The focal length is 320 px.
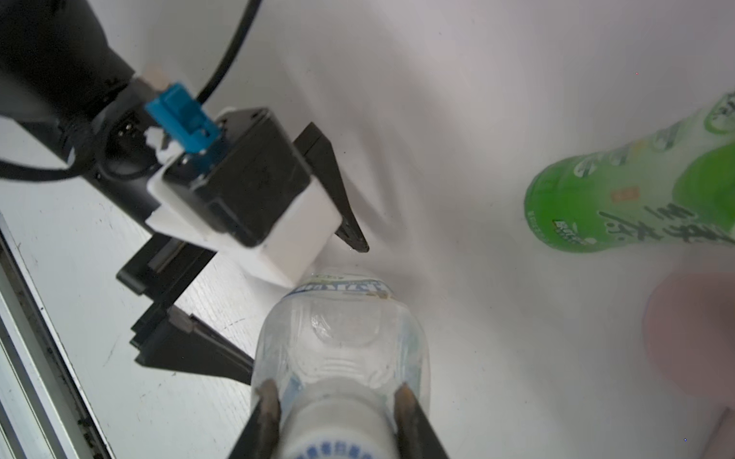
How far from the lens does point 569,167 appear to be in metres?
0.245

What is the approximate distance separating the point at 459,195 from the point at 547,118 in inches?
3.82

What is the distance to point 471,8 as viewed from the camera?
289mm

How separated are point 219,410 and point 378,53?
311 millimetres

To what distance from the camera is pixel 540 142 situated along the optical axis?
11.34 inches

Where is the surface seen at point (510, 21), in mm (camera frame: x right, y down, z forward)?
(122, -169, 291)

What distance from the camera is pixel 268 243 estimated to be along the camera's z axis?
0.090 meters

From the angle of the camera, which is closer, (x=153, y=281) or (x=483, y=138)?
(x=153, y=281)

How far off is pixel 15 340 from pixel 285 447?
34.2 cm

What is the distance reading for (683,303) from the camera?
0.903ft

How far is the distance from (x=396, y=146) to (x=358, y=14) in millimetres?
116

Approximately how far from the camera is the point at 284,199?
3.63 inches

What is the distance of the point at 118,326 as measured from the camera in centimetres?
25.7

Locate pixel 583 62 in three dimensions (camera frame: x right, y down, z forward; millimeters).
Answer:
(182, -134, 294)

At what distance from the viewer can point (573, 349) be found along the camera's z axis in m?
0.283

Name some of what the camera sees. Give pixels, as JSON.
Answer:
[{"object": "clear bottle", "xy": [340, 333]}]

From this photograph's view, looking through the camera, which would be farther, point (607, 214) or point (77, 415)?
point (77, 415)

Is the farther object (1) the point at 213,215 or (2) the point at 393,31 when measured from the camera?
(2) the point at 393,31
